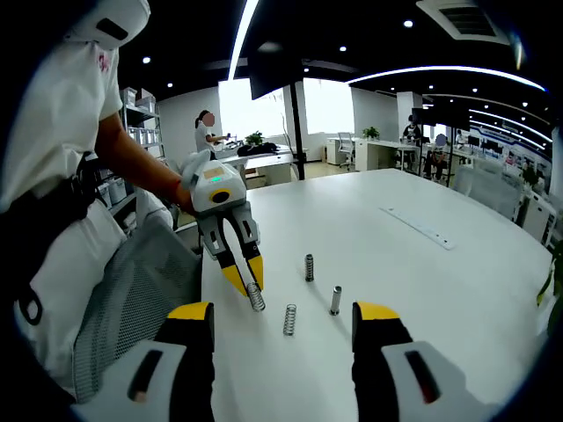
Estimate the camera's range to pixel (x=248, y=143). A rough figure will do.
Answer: 3.1 m, roughly.
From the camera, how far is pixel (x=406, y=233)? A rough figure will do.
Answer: About 0.4 m.
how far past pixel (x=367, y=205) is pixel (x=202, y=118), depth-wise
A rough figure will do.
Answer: Depth difference is 1.7 m.
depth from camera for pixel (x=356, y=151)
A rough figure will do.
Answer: I'd say 3.8 m.
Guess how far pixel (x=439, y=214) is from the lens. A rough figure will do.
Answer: The depth is 0.5 m.
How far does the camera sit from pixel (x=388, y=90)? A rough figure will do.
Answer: Close to 4.4 m.
